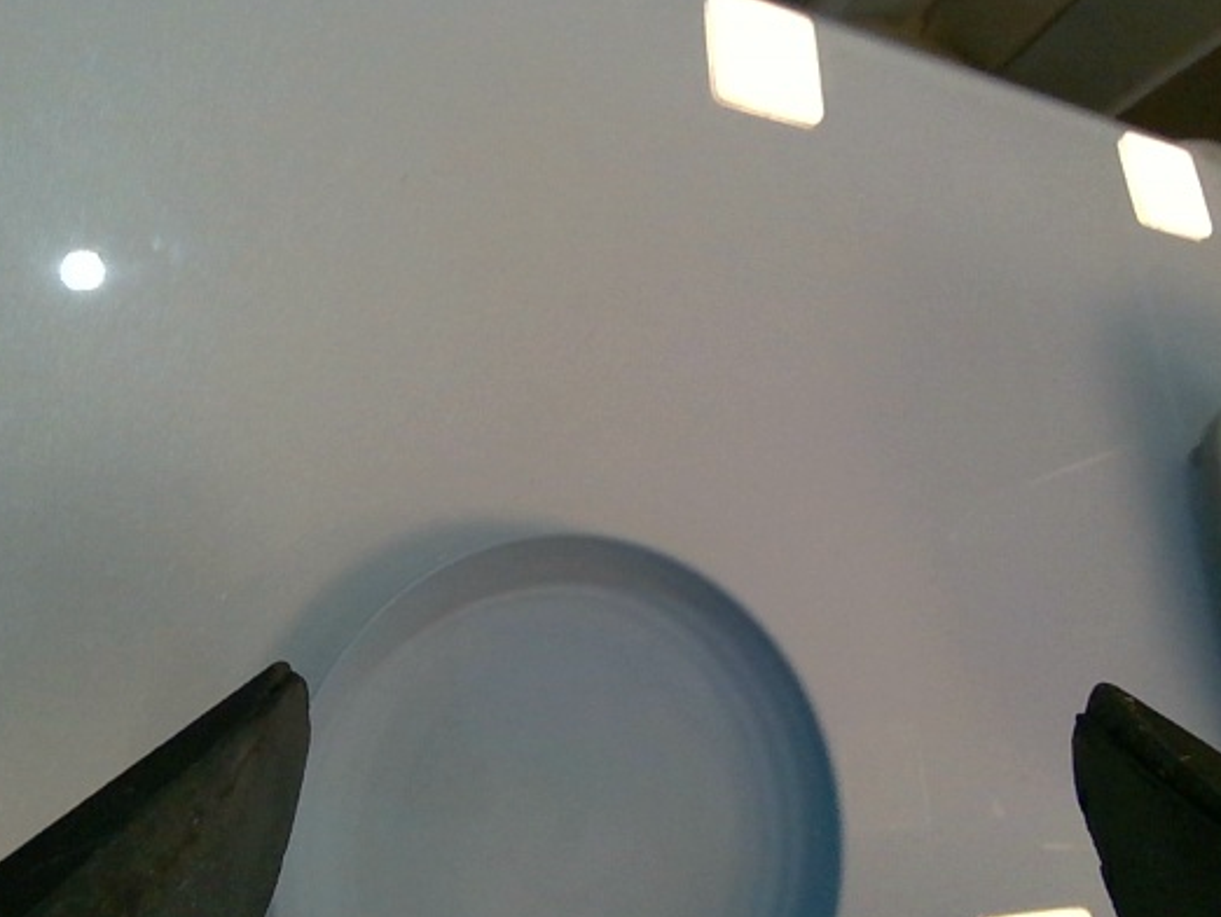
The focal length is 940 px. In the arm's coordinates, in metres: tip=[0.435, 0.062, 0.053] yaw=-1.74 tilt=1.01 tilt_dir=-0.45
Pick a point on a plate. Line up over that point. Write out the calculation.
Plate: pixel (560, 803)
Spot straight below the gripper: (327, 845)
Error right in the picture ≈ 0.076 m
Error up in the picture ≈ 0.017 m
Picture right, in the arm's axes = (cos(yaw), sin(yaw)) = (cos(-1.74), sin(-1.74)) = (-0.168, -0.986)
Picture up, in the arm's axes = (-sin(yaw), cos(yaw)) = (0.986, -0.168)
Move = error right × picture right + error up × picture up = 0.076 × (-0.168, -0.986) + 0.017 × (0.986, -0.168) = (0.004, -0.078) m
New position = tip + move = (0.435, 0.062) + (0.004, -0.078) = (0.439, -0.016) m
Distance to move = √(0.004² + (-0.078)²) = 0.078 m
Lined up already (within 0.02 m)? 0.078 ≥ 0.02, so no
